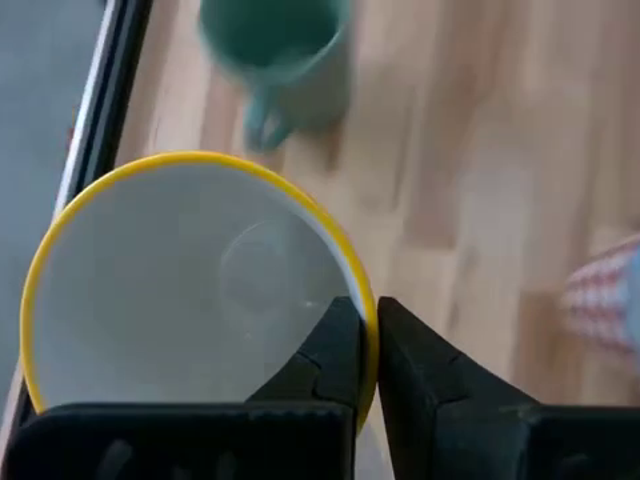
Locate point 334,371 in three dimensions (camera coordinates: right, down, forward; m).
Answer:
(0.002, 0.021, 0.068)

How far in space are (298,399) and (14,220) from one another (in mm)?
1603

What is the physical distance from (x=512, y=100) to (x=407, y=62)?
8.3 cm

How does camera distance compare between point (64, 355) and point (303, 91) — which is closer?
point (64, 355)

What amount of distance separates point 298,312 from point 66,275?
0.064 meters

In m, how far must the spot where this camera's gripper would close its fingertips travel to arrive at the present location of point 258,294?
0.043

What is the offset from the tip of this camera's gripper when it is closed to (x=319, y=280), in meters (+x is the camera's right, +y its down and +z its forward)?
(-0.013, -0.008, 0.023)

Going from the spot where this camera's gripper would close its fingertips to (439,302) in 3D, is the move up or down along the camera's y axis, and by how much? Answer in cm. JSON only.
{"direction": "down", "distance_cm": 2.3}

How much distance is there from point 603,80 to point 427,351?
1.044ft

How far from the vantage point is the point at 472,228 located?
0.980 feet

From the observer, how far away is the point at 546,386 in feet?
0.899

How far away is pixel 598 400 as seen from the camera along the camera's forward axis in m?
0.267

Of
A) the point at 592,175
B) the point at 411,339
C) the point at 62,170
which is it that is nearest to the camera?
the point at 411,339

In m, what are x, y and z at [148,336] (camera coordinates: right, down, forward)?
(-0.050, 0.028, 0.126)

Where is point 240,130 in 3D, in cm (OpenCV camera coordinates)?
(-6.2, -8.6, 34.2)

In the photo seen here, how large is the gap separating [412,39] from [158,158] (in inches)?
11.35

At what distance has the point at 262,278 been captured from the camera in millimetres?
136

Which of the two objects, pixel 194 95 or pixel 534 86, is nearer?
pixel 534 86

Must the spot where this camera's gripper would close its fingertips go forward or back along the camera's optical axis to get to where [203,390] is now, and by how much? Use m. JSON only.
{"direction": "forward", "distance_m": 0.020}

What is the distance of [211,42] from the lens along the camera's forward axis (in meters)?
0.250

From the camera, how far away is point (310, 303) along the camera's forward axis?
0.134 m

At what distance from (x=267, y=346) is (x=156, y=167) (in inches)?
2.55

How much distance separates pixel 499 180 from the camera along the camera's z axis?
301mm

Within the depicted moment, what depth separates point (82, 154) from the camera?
1.145 feet

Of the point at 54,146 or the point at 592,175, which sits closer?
the point at 592,175

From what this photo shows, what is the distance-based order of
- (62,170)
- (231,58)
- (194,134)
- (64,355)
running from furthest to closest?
(62,170)
(194,134)
(231,58)
(64,355)

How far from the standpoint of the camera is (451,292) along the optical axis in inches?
11.59
